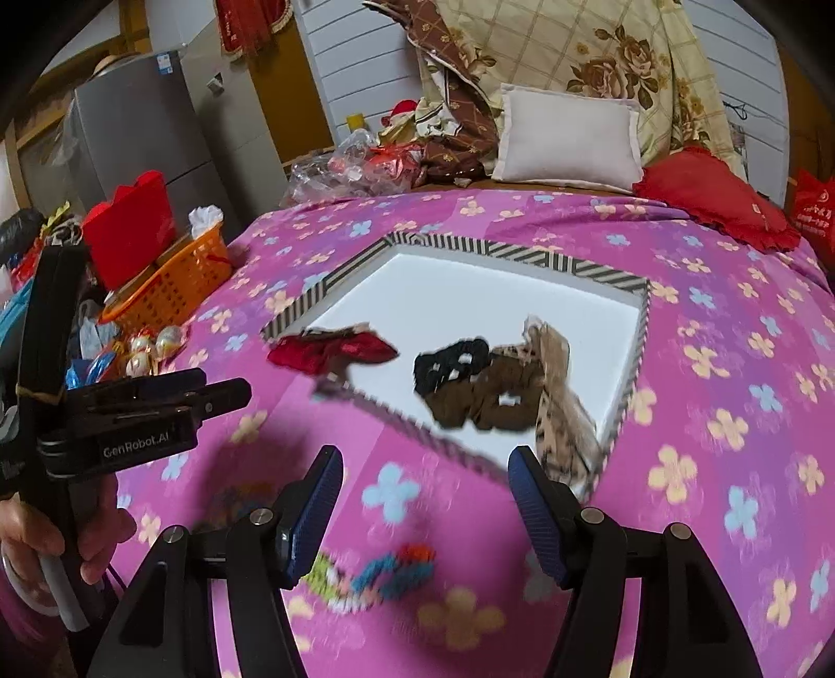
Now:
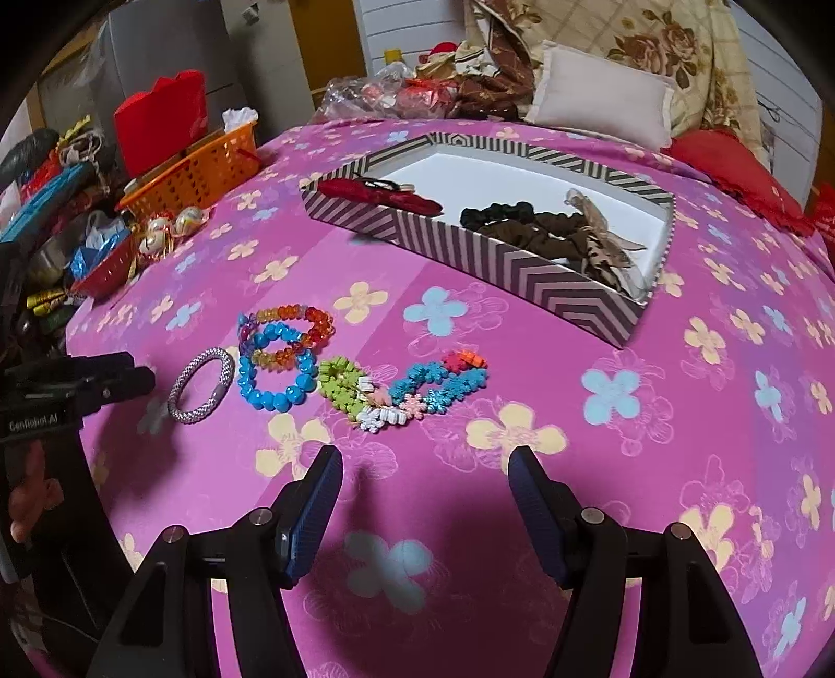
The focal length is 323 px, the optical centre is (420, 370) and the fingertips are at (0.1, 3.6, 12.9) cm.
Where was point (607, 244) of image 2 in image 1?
[558, 411]
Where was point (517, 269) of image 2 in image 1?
[463, 457]
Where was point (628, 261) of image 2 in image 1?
[573, 445]
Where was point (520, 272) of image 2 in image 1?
[466, 458]
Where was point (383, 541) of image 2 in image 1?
out of view
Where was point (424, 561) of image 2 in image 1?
out of view
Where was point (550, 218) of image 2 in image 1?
[504, 368]
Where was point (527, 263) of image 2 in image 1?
[469, 456]
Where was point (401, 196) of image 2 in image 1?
[354, 345]
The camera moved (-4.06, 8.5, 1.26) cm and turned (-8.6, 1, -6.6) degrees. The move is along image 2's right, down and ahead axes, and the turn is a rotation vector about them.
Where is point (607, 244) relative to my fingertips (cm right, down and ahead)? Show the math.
Same point in image 1: (558, 411)
Lens distortion: too large to triangulate
Estimated depth ≈ 16.1 cm
Right of the camera ≈ 11.3 cm
Down from the camera ≈ -7.7 cm
From the fingertips = (right, down, depth) - fingertips = (11.3, -7.7, 16.1) - (0.1, 3.6, 12.9) = (11.2, -11.3, 3.2) cm
Between the fingers? no
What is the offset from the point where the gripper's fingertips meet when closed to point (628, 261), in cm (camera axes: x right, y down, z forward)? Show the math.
Same point in image 1: (573, 445)
Lens distortion: too large to triangulate
Estimated depth ≈ 14.3 cm
Right of the camera ≈ 11.4 cm
Down from the camera ≈ -6.0 cm
From the fingertips = (right, down, depth) - fingertips = (11.4, -6.0, 14.3) - (0.1, 3.6, 12.9) = (11.3, -9.6, 1.4) cm
Between the fingers? no
